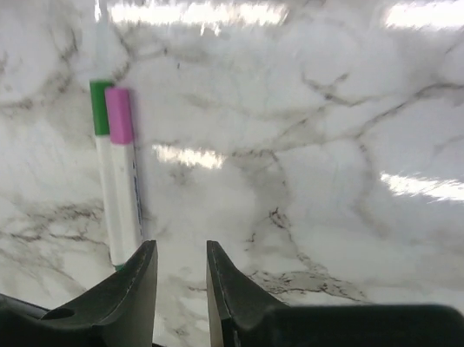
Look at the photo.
Does the left side of the frame lie nearer to the pink cap near (117, 97) than the right side does? Yes.
For a person standing where the camera is and facing the same way, which hand, right or left, is nearer to the green cap near (98, 86)? Left.
If you swept your gaze across the photo from one side edge to the other, which edge, right or left, should you start from to reach the pink cap near (117, 97) as early as possible? Left.
